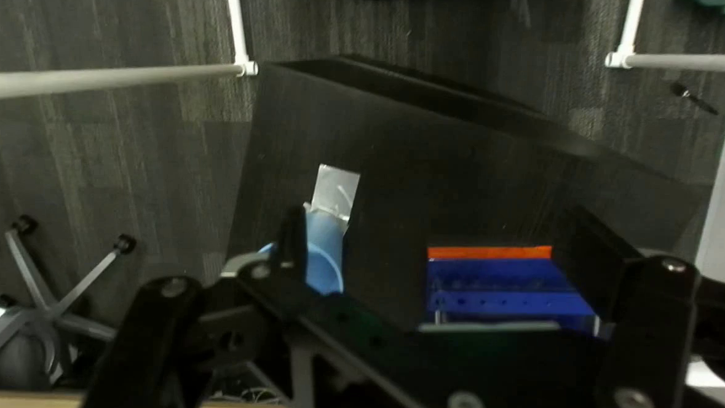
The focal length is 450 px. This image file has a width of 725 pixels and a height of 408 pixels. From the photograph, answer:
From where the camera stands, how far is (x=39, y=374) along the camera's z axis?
1.640m

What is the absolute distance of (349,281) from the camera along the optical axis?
0.565 meters

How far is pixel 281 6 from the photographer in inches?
53.84

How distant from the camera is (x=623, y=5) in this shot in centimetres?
127.4

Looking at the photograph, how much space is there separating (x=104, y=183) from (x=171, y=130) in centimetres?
35.8

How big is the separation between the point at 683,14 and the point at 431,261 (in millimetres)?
1294

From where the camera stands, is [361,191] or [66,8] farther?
[66,8]

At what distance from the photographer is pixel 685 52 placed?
131.2 cm

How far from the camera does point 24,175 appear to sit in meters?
1.703

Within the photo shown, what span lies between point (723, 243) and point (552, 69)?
0.794m

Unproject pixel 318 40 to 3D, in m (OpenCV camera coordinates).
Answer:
(-0.137, -0.506, 1.387)

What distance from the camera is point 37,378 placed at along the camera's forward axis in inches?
64.10

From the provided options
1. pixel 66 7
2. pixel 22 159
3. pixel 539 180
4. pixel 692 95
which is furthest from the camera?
pixel 22 159

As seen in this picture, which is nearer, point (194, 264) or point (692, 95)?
point (692, 95)

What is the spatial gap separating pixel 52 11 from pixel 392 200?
5.072ft

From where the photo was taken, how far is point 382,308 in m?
0.572

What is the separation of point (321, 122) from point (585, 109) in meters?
1.147

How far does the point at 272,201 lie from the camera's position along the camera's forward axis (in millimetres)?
539

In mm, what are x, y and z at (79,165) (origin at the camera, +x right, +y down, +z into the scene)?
(-1049, -144, 1662)

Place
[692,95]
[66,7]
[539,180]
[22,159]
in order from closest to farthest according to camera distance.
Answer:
[539,180] → [692,95] → [66,7] → [22,159]

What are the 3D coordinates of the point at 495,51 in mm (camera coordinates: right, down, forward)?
(400, -457, 1339)

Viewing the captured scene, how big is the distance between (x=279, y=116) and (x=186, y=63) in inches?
44.74
